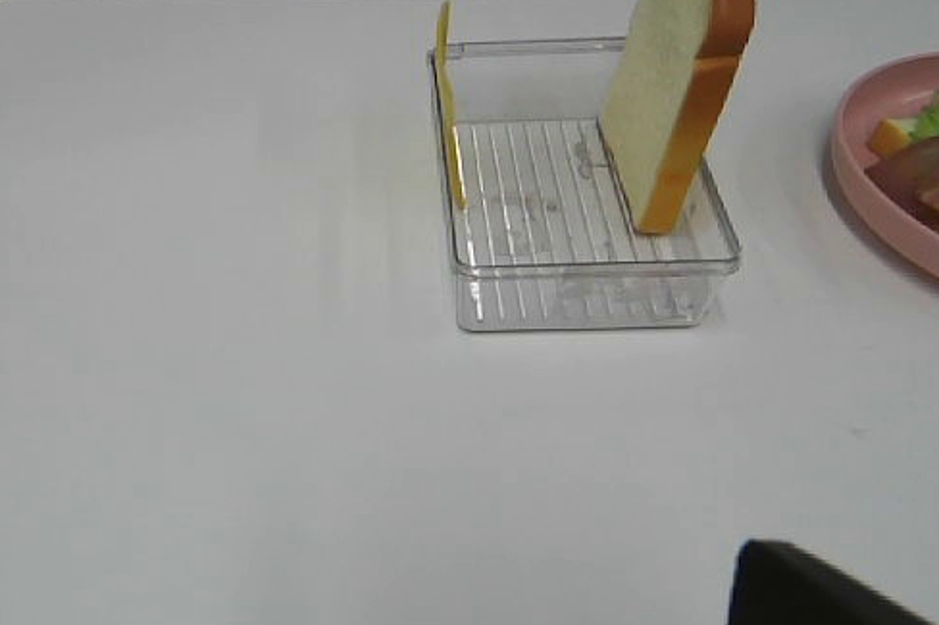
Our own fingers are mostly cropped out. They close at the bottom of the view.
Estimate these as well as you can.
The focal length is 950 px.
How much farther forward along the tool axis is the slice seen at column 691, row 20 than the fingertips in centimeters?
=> About 37.3 cm along the axis.
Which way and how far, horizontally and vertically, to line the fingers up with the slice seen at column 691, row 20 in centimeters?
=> Translate 16.8 cm right and 6.4 cm up.
